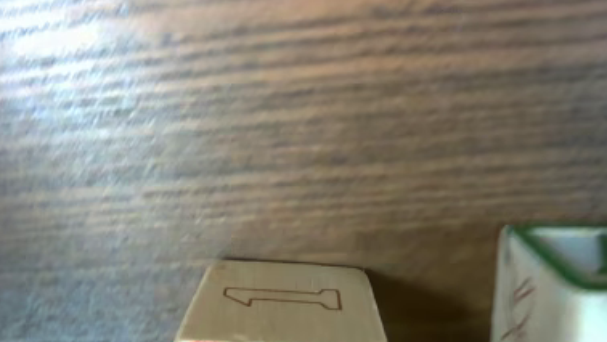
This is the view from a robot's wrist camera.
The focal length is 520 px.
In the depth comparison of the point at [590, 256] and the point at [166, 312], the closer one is the point at [590, 256].
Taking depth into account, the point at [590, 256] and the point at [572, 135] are one inch apart.
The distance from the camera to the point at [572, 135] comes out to four inches.
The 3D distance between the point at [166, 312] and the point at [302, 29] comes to two inches.
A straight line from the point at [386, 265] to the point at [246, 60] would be two inches long.
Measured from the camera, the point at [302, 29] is four inches away.
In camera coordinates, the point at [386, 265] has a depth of four inches.
